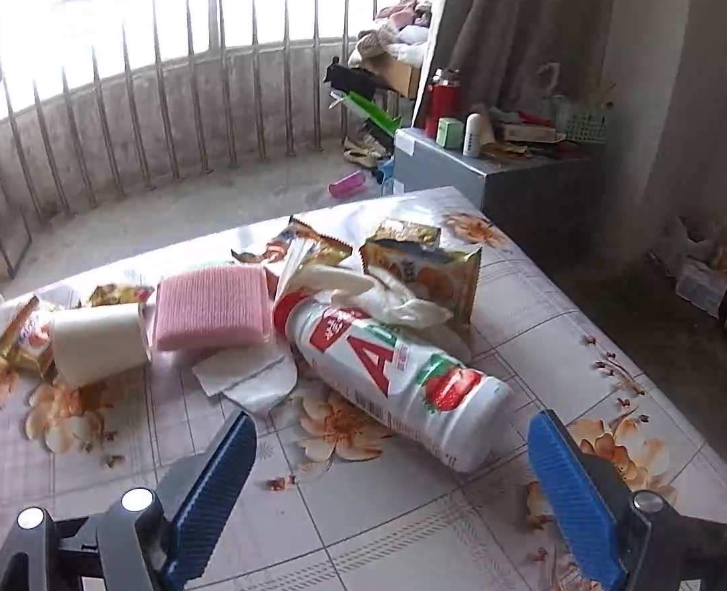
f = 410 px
depth at the floral-clothed table at pixel (387, 565) = 22 cm
measured depth of the big white bottle at pixel (397, 378) = 26 cm
true distance the big white bottle at pixel (397, 378) to the railed balcony at pixel (154, 64) = 212 cm
nearest pick (the railed balcony at pixel (154, 64), the point at (462, 65)) = the point at (462, 65)
Distance (the point at (657, 61), the floral-clothed table at pixel (387, 565)) = 142 cm
closer to camera (the point at (52, 192) vs the point at (712, 272)) = the point at (712, 272)
more distant: the point at (657, 61) or the point at (649, 287) = the point at (649, 287)
